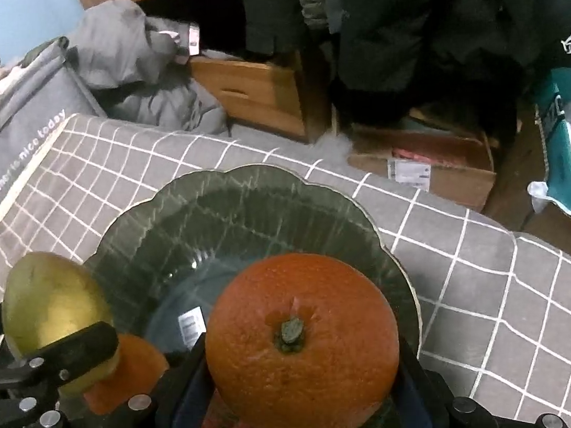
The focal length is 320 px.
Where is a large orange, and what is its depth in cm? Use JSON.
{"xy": [302, 342], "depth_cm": 8.0}
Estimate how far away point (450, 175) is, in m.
0.505
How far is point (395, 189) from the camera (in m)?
0.226
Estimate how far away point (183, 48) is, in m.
0.657
